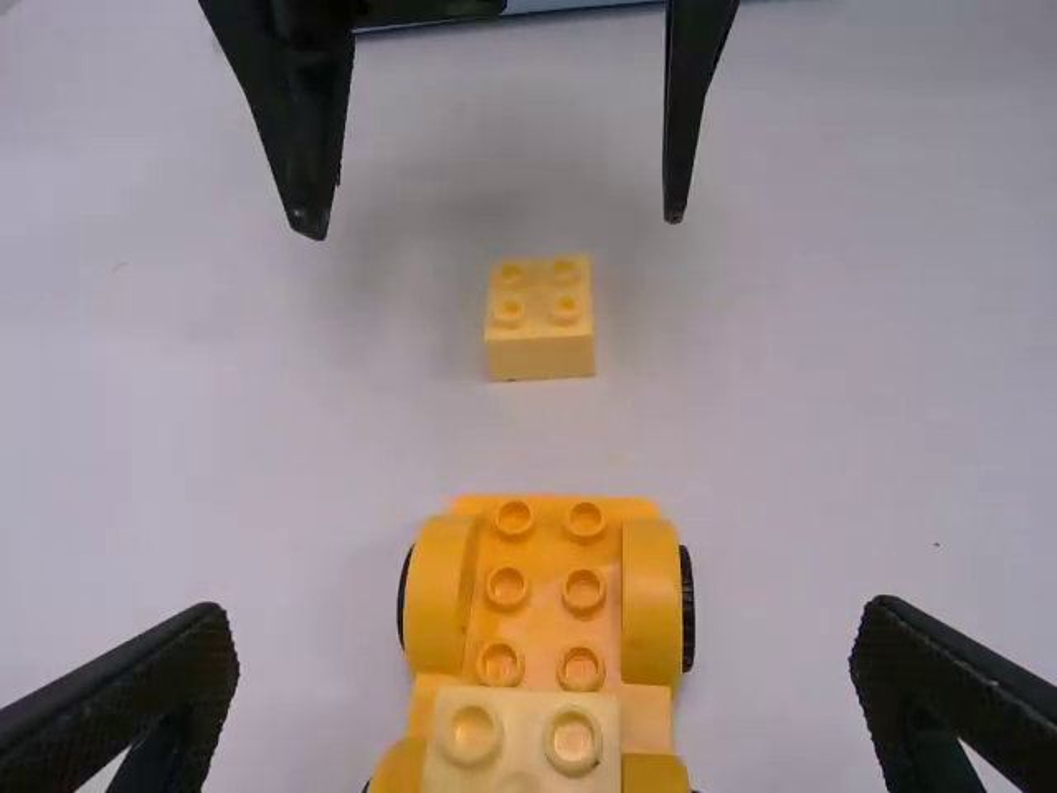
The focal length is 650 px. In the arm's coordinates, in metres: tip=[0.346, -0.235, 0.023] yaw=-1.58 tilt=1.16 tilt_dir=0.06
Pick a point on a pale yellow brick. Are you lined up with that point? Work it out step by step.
Pale yellow brick: at (521, 747)
Where the gripper would land, going straight down: (564, 680)
Error right in the picture ~ -0.008 m
Error up in the picture ~ -0.010 m
Picture right, in the arm's axes = (cos(yaw), sin(yaw)) = (cos(-1.58), sin(-1.58)) = (-0.009, -1.000)
Picture up, in the arm's axes = (-sin(yaw), cos(yaw)) = (1.000, -0.009)
Move = error right * picture right + error up * picture up = -0.008 * (-0.009, -1.000) + (-0.010) * (1.000, -0.009) = (-0.010, 0.008) m
Goal = tip + move = (0.346, -0.235) + (-0.010, 0.008) = (0.336, -0.227) m
Length of the move = sqrt((-0.010)**2 + 0.008**2) = 0.013 m
Lined up (within 0.02 m)? 0.013 < 0.02, so yes
